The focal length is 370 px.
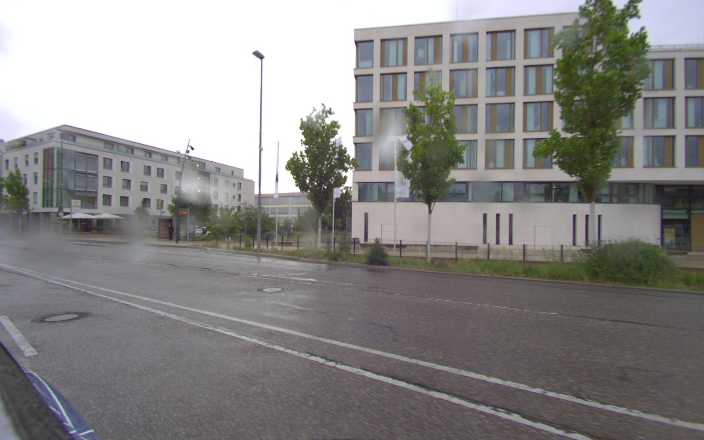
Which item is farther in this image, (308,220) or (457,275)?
(308,220)

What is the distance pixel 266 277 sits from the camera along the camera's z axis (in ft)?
35.1

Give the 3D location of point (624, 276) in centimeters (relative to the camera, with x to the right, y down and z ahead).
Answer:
(662, 134, 872)

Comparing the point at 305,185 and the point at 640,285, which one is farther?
the point at 305,185

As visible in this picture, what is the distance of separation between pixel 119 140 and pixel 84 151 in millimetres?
7868

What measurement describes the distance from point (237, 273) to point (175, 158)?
7591 centimetres

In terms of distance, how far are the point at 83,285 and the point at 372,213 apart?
27.4 m

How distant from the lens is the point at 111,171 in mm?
62598

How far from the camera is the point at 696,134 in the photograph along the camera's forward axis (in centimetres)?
3071

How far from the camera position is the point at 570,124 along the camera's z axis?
33.5 ft

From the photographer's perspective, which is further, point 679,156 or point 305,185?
point 679,156

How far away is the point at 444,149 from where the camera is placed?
1220 centimetres

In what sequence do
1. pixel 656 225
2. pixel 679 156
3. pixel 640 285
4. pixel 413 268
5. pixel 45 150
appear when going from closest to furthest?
pixel 640 285 → pixel 413 268 → pixel 679 156 → pixel 656 225 → pixel 45 150

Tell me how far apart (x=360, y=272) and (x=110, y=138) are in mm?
68184

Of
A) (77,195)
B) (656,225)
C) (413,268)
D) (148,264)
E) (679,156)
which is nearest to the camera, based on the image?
(413,268)

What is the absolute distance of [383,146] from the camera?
35359mm

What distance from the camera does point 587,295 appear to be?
9.37m

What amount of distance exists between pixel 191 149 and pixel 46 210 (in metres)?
39.0

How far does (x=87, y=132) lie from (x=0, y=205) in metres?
16.4

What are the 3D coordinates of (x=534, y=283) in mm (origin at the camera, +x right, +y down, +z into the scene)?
(4605, 1555, 8988)

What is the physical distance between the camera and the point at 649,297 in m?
8.29

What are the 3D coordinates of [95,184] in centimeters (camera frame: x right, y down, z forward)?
(-4138, -538, 6018)

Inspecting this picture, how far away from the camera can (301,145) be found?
1536 centimetres
